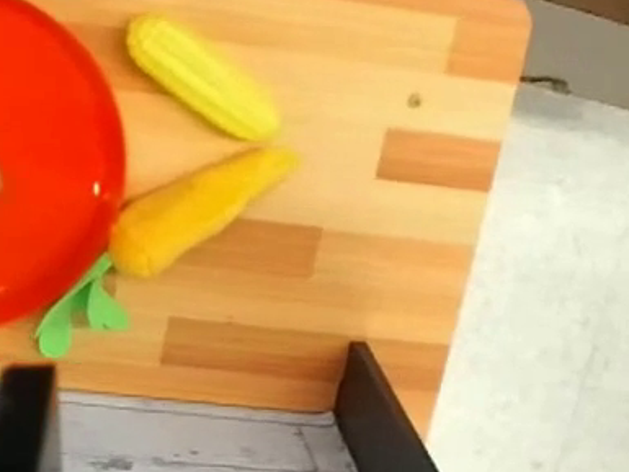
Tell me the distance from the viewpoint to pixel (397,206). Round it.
Pixel (397,206) sits about 65 cm away.
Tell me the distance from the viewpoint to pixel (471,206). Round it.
Pixel (471,206) sits about 66 cm away.
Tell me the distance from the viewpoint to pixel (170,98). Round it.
Pixel (170,98) sits about 61 cm away.
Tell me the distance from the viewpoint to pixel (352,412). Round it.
Pixel (352,412) sits about 66 cm away.
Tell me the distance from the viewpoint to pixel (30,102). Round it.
Pixel (30,102) sits about 59 cm away.
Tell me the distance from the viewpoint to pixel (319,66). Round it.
Pixel (319,66) sits about 62 cm away.
